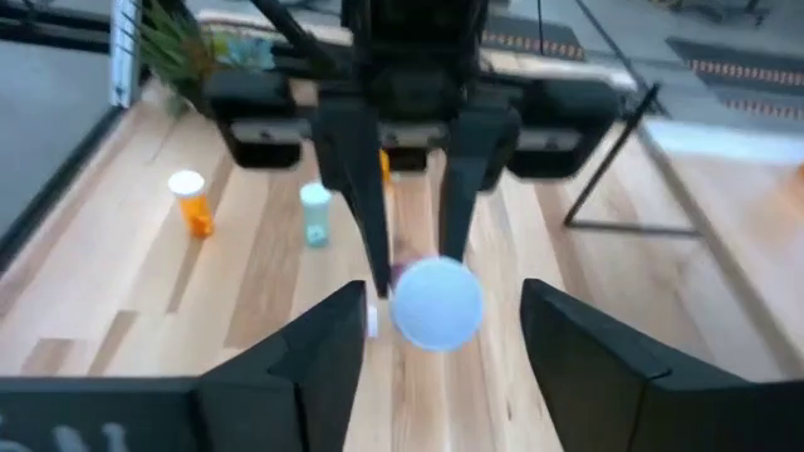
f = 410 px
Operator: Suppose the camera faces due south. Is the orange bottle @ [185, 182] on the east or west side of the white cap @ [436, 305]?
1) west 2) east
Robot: 2
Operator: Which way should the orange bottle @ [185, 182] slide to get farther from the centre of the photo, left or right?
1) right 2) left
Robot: 2
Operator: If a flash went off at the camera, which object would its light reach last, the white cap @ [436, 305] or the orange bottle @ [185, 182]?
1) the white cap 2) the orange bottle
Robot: 2
